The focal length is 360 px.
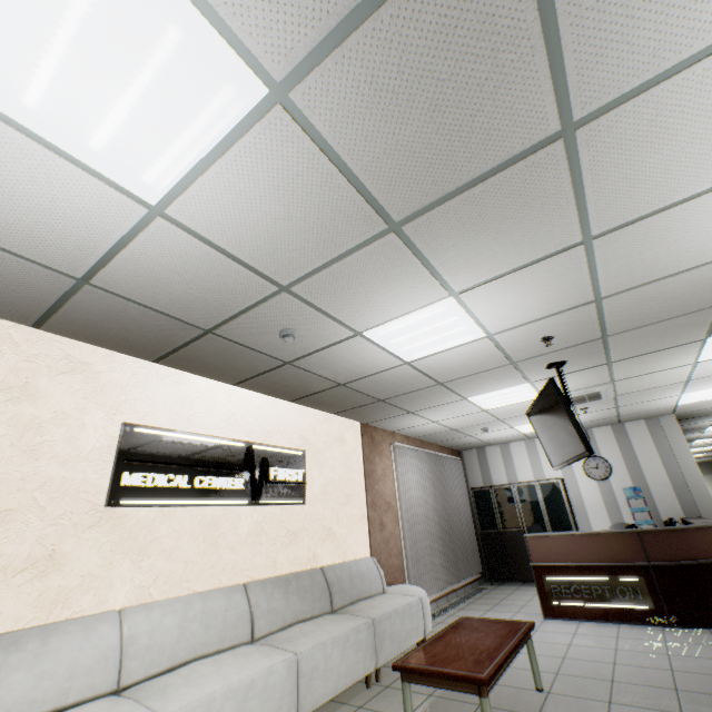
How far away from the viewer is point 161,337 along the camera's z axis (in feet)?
10.9

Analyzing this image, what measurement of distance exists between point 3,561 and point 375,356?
343 cm

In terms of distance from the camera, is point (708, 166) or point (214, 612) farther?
point (214, 612)

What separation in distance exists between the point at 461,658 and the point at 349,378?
2.92m

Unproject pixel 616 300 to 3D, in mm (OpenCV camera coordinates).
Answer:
(2436, -514, 3324)

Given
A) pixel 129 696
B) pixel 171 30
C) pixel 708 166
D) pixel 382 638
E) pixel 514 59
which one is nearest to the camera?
pixel 171 30

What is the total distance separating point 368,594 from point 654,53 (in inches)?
232

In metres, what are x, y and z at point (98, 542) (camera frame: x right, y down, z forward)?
(-2.15, 1.55, 2.97)

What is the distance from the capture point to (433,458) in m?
8.58

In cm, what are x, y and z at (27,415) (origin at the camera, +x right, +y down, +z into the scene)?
(-263, 48, 285)

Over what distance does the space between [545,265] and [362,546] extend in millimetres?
4937

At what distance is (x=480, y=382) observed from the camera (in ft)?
16.8

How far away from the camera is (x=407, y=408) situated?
608cm

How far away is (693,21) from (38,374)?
4.55 meters

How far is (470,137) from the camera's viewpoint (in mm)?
1776

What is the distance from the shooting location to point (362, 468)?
6309 millimetres

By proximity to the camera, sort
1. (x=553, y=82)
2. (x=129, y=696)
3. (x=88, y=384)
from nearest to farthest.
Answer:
(x=553, y=82) < (x=129, y=696) < (x=88, y=384)

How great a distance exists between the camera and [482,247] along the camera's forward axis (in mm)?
2520

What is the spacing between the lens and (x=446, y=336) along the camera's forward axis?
373 cm

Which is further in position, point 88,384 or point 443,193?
point 88,384

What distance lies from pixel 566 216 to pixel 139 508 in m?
4.21

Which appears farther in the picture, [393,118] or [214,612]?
[214,612]

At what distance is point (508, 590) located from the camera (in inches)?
311
